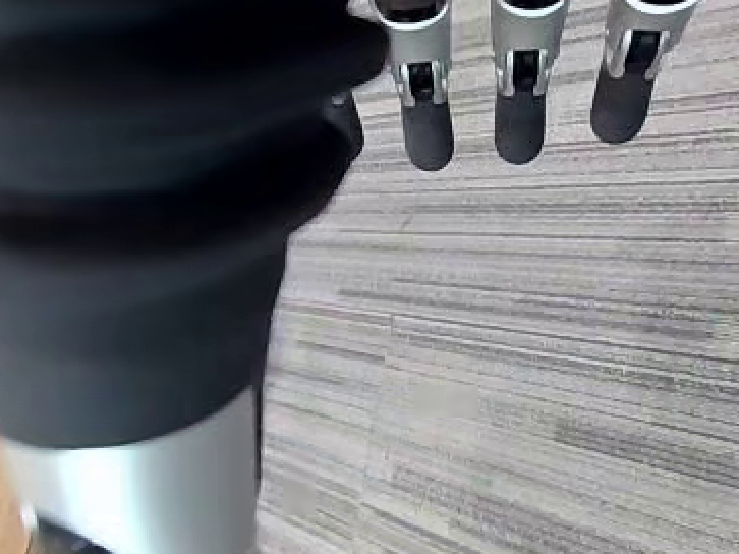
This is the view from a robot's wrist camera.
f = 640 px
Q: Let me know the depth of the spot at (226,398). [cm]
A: Looks like 7.4 centimetres.
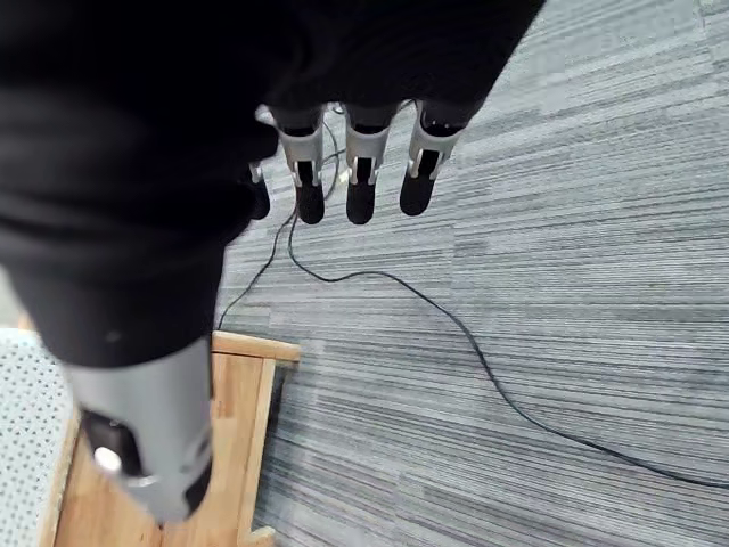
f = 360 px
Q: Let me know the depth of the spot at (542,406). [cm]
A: Looks like 50.0 centimetres.
